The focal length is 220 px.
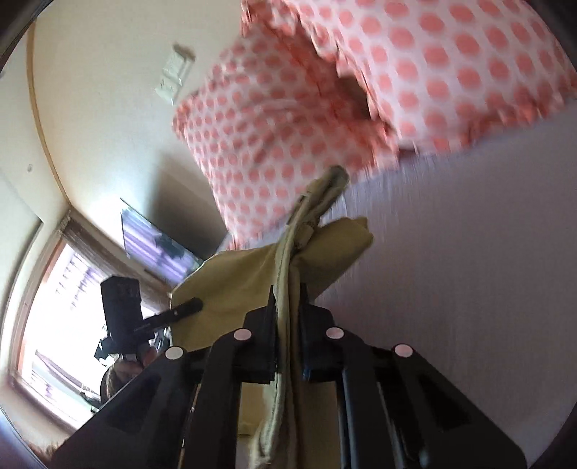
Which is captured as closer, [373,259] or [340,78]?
[373,259]

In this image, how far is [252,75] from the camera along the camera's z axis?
1.126ft

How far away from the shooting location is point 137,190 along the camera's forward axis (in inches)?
40.08

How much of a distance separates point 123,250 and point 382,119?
358.5 cm

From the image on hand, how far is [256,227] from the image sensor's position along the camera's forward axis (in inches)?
20.07

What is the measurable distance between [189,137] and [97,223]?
8.963ft

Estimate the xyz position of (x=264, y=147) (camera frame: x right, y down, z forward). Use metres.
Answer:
(-0.047, -0.176, 0.419)

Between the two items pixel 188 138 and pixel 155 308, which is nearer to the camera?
pixel 188 138

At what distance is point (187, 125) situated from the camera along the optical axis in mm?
526

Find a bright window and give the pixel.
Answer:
(54, 318)

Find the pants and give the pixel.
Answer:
(289, 253)

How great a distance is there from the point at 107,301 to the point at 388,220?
386mm

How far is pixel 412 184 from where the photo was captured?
0.787 feet

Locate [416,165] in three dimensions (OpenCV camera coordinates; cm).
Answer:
(17.0, -9.4, 25.0)

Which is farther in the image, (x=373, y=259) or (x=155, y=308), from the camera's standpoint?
(x=155, y=308)

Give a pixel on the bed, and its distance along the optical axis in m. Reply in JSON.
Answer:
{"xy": [469, 271], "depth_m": 0.131}

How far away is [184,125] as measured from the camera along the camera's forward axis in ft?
1.871

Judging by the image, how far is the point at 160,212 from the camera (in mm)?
1097

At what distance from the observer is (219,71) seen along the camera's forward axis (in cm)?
36.2

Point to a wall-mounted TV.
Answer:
[155,253]

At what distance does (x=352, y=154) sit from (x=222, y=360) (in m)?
0.349
